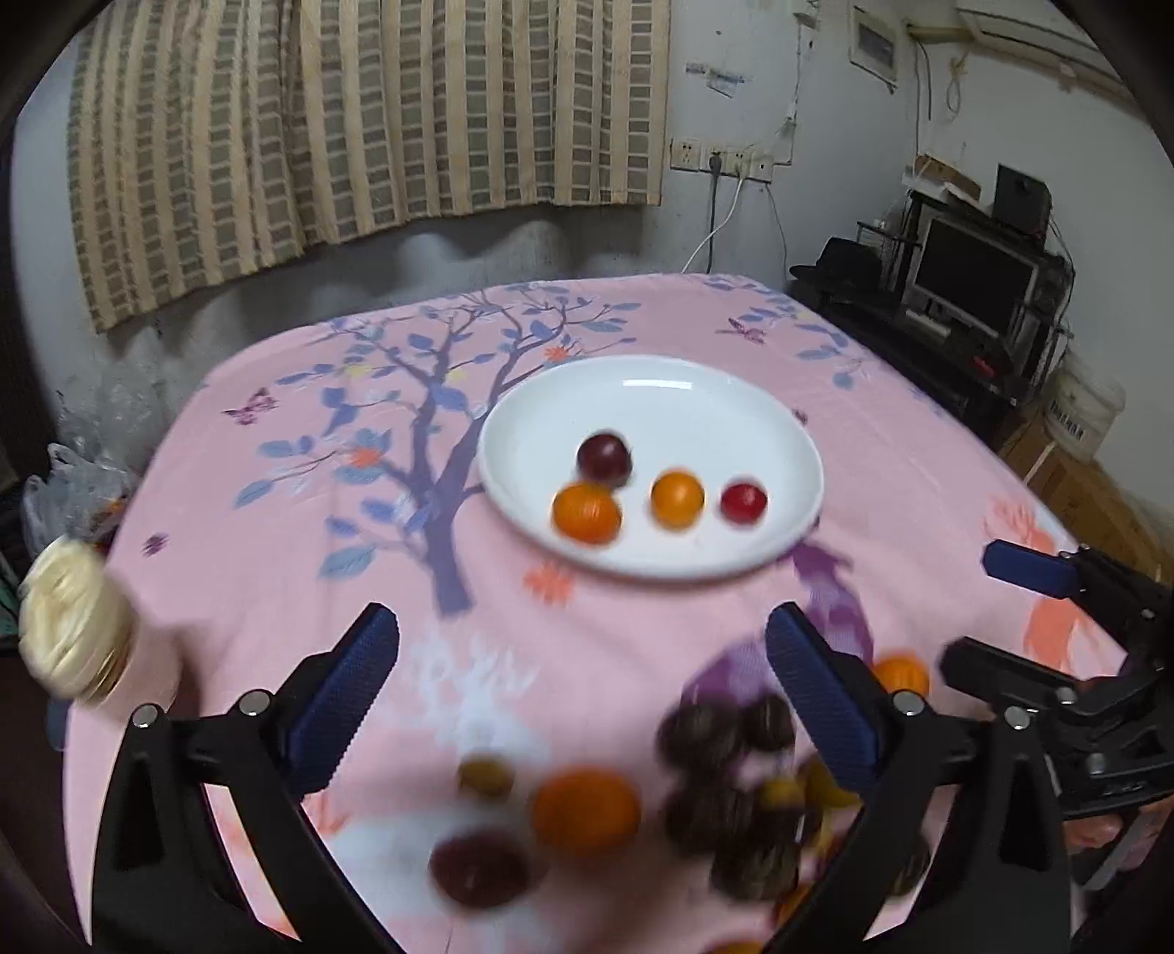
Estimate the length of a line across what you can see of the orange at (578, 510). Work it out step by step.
Real size: about 4.1 cm
Edge pixels: (553, 504), (620, 520)
Size in the image = sqrt((620 - 553)^2 + (520 - 504)^2) = 69 px
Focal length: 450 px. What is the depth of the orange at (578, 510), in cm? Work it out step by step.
Distance from the camera = focal length * real size / size in the image = 450 * 4.1 / 69 = 26.7 cm
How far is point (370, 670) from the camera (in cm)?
9.0
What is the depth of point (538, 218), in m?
0.927
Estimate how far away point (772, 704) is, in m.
0.182
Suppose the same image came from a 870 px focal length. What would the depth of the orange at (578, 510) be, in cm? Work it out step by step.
Distance from the camera = focal length * real size / size in the image = 870 * 4.1 / 69 = 51.7 cm
